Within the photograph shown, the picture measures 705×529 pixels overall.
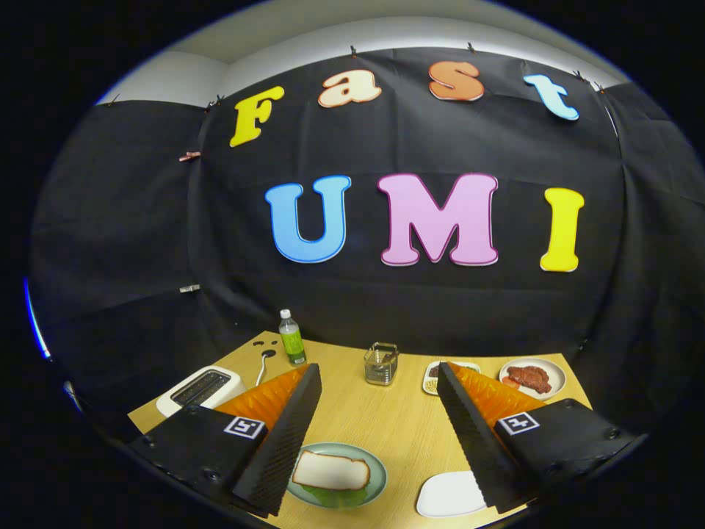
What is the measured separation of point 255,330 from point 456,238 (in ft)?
3.13

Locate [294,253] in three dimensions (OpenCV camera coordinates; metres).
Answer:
(-0.209, -0.048, 0.852)

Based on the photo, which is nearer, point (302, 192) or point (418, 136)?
point (418, 136)

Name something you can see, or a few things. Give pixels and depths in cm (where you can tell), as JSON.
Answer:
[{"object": "white tray", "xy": [452, 493]}, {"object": "white toaster", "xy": [198, 389], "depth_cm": 34.8}, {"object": "small wire basket", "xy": [380, 364]}, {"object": "pale green plate", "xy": [378, 470]}, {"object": "wooden table", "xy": [388, 425], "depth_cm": 41.0}, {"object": "green-labelled bottle", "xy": [292, 337], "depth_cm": 69.2}]

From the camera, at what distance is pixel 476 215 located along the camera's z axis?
604 mm

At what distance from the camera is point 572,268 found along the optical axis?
0.52 metres

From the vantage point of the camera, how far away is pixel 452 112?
1.777ft

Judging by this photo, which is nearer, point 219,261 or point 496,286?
point 496,286

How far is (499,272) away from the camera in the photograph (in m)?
0.61

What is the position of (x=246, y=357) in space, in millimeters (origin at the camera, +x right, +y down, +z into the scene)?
(-394, 374, 752)

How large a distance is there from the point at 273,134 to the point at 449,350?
3.697 ft

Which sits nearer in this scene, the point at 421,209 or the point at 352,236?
the point at 421,209

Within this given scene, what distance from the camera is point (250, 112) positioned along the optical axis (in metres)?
0.80

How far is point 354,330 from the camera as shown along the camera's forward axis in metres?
0.84

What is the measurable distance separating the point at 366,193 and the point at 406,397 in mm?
666

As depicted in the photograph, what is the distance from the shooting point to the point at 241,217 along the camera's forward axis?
3.002ft

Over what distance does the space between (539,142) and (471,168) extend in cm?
26.4

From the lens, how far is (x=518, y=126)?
0.47 metres
